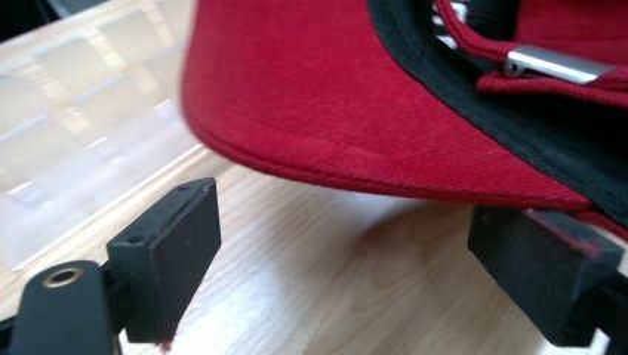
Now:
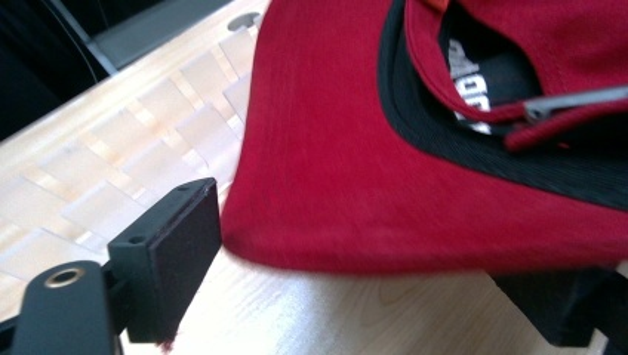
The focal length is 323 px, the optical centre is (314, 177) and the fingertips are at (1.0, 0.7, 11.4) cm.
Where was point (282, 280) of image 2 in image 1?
[260, 254]
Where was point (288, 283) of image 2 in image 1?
[267, 257]
